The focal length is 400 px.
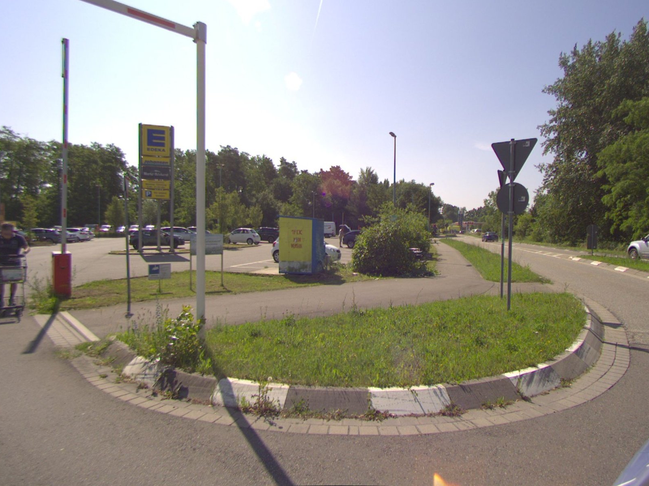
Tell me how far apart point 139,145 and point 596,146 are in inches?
1483

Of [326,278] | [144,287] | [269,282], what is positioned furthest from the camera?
[326,278]

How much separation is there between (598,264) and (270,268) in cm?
1535

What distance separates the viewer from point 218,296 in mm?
10509

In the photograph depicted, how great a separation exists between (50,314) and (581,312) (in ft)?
33.2

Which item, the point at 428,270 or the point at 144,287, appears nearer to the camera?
the point at 144,287

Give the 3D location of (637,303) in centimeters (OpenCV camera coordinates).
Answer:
(718, 134, 896)

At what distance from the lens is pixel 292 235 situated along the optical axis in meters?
15.0

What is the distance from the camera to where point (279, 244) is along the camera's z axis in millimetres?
15071

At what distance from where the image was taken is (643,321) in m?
7.11

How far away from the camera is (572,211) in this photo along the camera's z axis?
41.0m

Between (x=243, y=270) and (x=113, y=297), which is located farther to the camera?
(x=243, y=270)

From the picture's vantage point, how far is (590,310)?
750cm

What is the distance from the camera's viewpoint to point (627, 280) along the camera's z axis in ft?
43.4

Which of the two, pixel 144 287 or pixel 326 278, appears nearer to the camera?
pixel 144 287

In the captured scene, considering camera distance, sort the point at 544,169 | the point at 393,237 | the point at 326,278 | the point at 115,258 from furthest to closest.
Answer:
the point at 544,169 > the point at 115,258 > the point at 393,237 > the point at 326,278

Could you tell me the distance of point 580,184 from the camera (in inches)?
1474

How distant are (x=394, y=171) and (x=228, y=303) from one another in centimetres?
1981

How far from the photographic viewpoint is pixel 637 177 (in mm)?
27551

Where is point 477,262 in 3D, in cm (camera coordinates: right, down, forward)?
(813, 98, 2104)

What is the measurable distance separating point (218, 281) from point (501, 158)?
9.26 meters

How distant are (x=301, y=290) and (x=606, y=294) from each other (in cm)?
811

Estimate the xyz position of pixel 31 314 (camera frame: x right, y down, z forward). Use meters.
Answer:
(-5.76, 1.35, 8.16)
